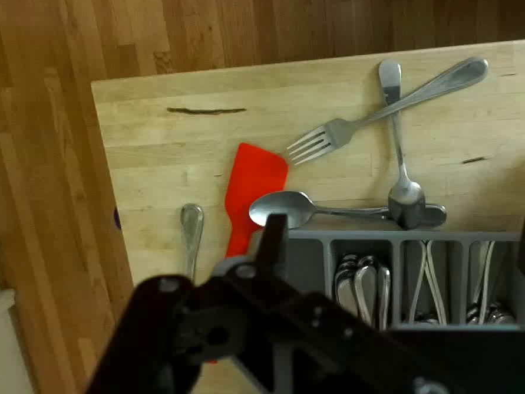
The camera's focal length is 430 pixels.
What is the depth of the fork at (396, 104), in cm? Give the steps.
Real size: about 20.3 cm
Edges: (288, 156), (486, 62)
Size in the image = sqrt((486 - 288)^2 + (156 - 62)^2) = 219 px
Depth = focal length * real size / size in the image = 430 * 20.3 / 219 = 39.9 cm
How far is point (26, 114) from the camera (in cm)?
146.6
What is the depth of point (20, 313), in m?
1.68
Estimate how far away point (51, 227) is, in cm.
156.1
